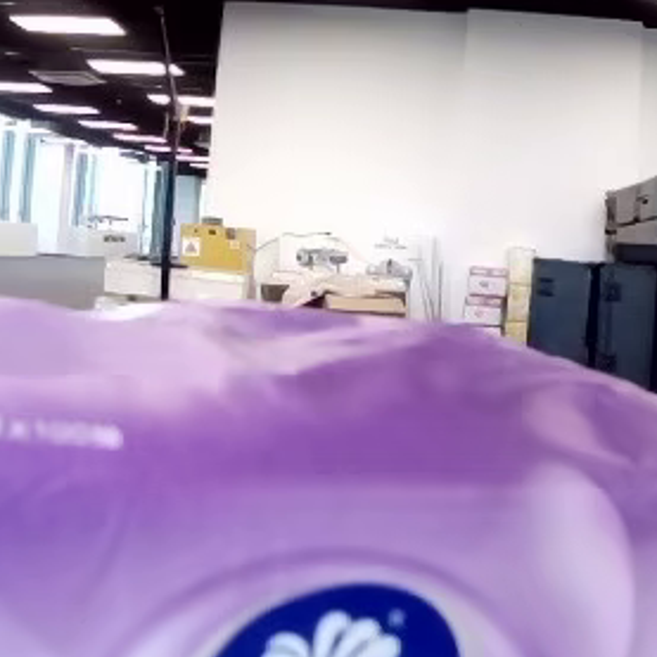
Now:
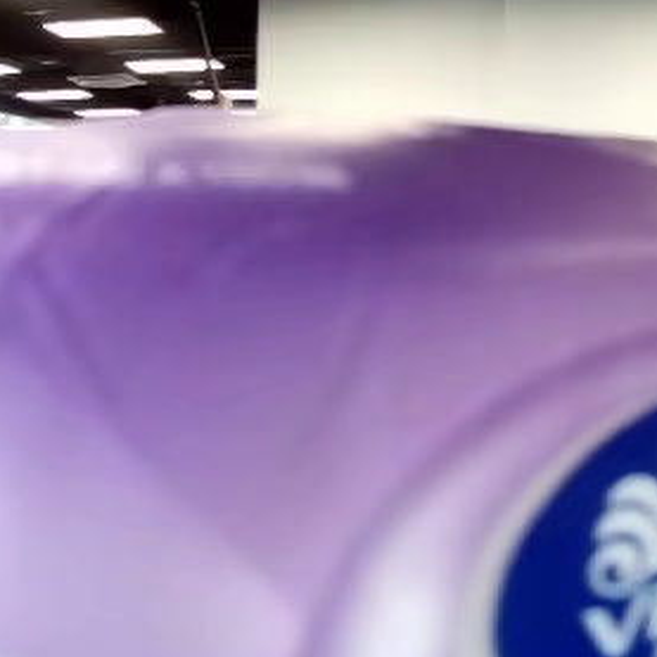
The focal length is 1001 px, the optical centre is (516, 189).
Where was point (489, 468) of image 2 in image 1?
[190, 619]
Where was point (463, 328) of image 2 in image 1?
[173, 541]
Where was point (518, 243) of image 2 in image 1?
[212, 491]
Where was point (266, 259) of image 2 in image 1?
[60, 494]
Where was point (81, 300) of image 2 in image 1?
out of view
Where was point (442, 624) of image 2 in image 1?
out of view
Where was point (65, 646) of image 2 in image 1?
out of view
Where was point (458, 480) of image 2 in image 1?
[172, 623]
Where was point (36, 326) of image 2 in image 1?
out of view
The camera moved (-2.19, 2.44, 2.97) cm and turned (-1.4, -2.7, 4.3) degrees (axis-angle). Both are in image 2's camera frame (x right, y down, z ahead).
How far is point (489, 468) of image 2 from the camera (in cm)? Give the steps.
Match in image 1: (190, 619)
Lens distortion: too large to triangulate
Estimated depth ≈ 5.4 cm
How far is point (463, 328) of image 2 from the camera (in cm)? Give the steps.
Match in image 1: (173, 541)
Lens distortion: too large to triangulate
Estimated depth ≈ 5.4 cm
